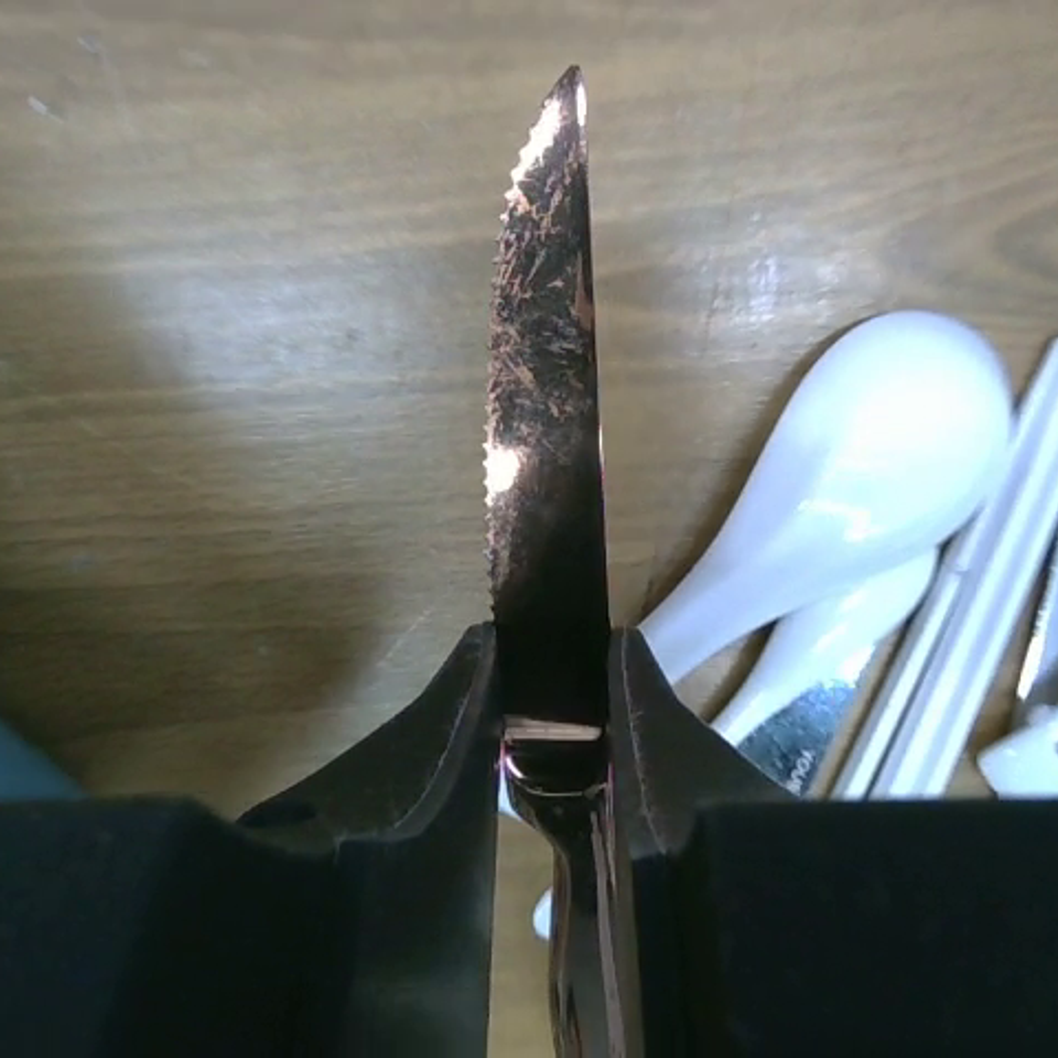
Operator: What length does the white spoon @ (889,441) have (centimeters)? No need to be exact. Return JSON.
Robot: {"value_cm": 8}
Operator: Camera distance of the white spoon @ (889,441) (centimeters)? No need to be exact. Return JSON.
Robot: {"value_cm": 16}
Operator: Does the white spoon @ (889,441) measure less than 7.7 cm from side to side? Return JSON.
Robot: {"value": true}
